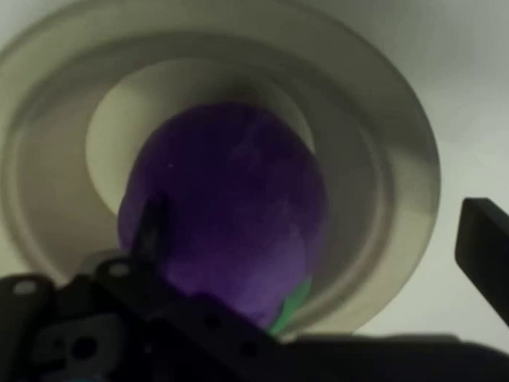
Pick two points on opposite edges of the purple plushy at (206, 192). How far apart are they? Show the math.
Real span ≈ 6.2 cm
Endpoints: (135, 160), (319, 243)
Apparent span = √((319 − 135)² + (243 − 160)²) = 202 px
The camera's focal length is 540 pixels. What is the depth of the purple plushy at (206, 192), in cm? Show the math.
Depth = focal length × real span ÷ apparent span = 540 × 6.2 ÷ 202 = 16.6 cm
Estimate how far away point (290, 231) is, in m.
0.16
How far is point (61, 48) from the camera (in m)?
0.17
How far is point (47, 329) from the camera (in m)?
0.11
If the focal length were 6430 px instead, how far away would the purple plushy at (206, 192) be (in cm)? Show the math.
Depth = focal length × real span ÷ apparent span = 6430 × 6.2 ÷ 202 = 197.4 cm
